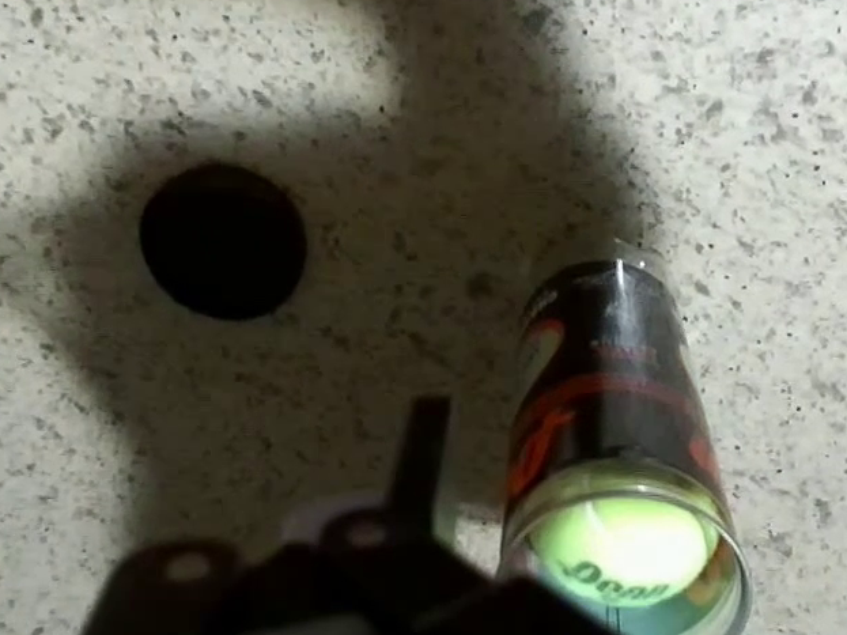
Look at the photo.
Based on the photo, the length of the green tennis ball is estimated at 55 mm.
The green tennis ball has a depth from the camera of 306 mm.
